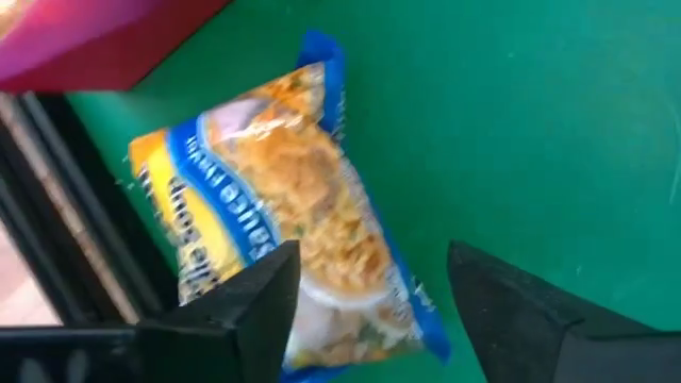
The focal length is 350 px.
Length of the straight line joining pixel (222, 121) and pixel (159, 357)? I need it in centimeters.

10.9 centimeters.

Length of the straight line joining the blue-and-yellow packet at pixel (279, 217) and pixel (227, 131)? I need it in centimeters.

3.9 centimeters.

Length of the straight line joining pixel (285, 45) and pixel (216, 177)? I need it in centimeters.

7.3 centimeters.

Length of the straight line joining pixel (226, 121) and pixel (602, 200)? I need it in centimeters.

15.2 centimeters.

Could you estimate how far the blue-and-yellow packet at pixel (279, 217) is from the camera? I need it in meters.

0.127 meters.

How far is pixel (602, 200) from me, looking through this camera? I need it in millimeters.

136 millimeters.

